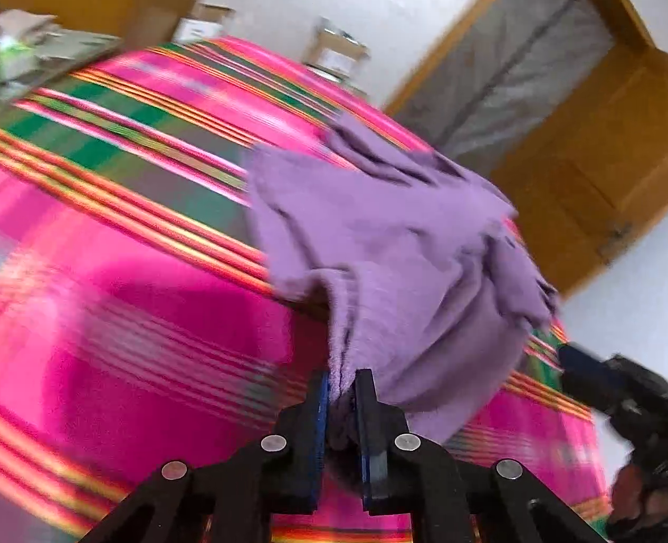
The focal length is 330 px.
| depth to the purple garment near column 399, row 249 | 9.0 in |
| depth of the spot at pixel column 275, row 516 | 4.1 in |
| measured depth of the pink striped bedspread near column 83, row 275 | 4.8 in |
| lens-to-spot at pixel column 560, row 67 distance | 48.8 in |
| estimated depth of the spot at pixel column 293, row 263 | 7.8 in |
| the spot at pixel column 527, row 363 depth | 11.9 in |
| measured depth of the spot at pixel column 391, row 78 | 47.5 in |
| far object the spot at pixel column 96, row 388 vs the spot at pixel column 313, row 508 | The spot at pixel column 96, row 388 |
